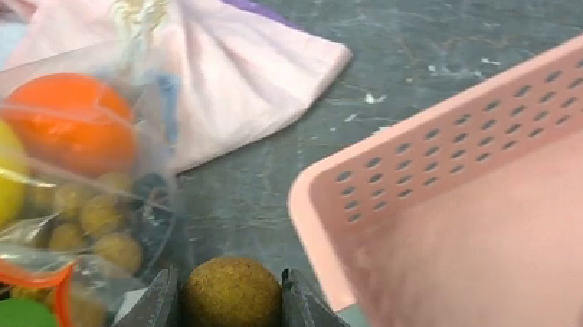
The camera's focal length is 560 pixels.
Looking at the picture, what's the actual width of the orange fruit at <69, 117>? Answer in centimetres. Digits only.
7.3
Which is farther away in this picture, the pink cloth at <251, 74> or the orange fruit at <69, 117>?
pink cloth
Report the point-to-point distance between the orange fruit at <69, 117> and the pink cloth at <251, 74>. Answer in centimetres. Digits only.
11.9
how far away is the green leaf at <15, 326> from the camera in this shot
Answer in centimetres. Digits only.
22.9
